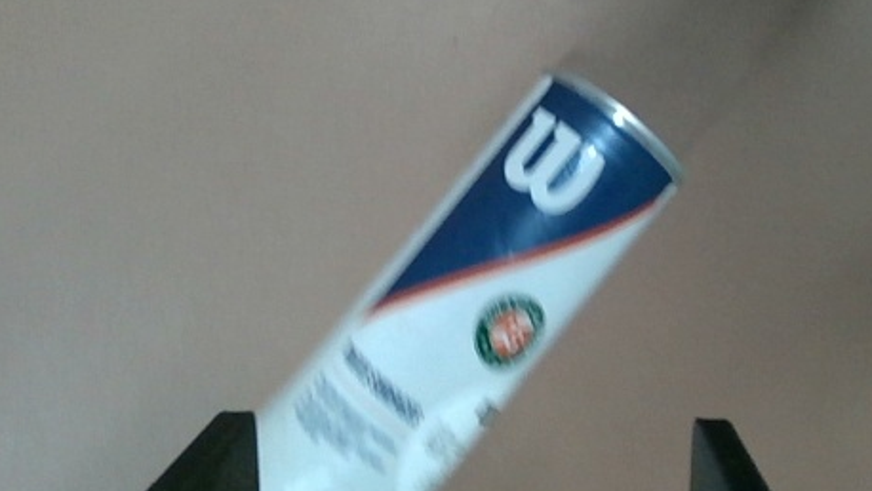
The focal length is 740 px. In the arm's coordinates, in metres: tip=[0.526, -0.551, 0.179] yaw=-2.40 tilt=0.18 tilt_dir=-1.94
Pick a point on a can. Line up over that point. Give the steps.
Can: pixel (404, 387)
Going straight down, the gripper lands at: (446, 346)
Error right in the picture ≈ -0.015 m
Error up in the picture ≈ -0.015 m
Picture right, in the arm's axes = (cos(yaw), sin(yaw)) = (cos(-2.40), sin(-2.40)) = (-0.737, -0.675)
Picture up, in the arm's axes = (-sin(yaw), cos(yaw)) = (0.675, -0.737)
Move = error right × picture right + error up × picture up = -0.015 × (-0.737, -0.675) + (-0.015) × (0.675, -0.737) = (0.001, 0.021) m
Target = tip + move = (0.526, -0.551) + (0.001, 0.021) = (0.527, -0.530) m
Length of the move = √(0.001² + 0.021²) = 0.021 m
Lined up before moving (within 0.02 m)? 0.021 ≥ 0.02, so no
